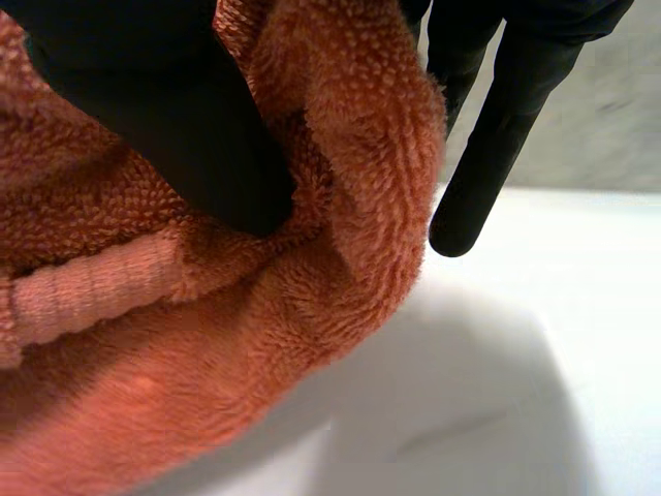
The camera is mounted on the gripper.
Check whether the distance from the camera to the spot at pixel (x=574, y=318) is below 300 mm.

Yes

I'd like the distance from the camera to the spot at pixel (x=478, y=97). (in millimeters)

542 mm

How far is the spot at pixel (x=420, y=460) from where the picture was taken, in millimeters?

114 mm

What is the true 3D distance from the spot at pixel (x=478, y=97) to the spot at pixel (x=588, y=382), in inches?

18.9 in

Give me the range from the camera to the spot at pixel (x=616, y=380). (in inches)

5.8 in

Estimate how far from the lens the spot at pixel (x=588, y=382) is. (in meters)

0.146 m

